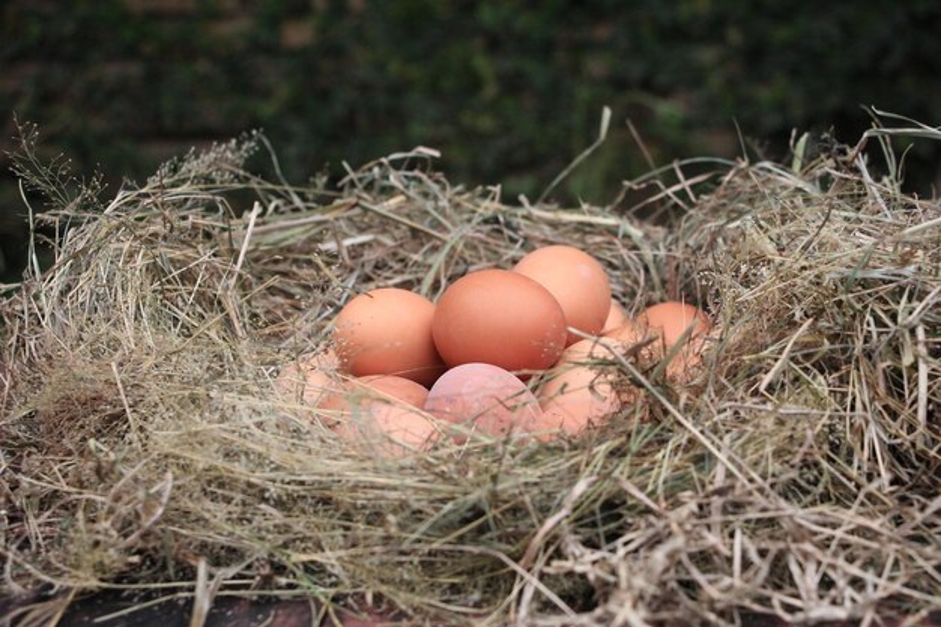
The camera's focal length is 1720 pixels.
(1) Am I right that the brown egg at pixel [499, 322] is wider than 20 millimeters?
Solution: yep
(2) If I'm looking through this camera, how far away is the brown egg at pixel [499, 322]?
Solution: 729 millimeters
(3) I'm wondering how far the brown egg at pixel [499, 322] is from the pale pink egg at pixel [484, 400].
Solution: 51 millimeters
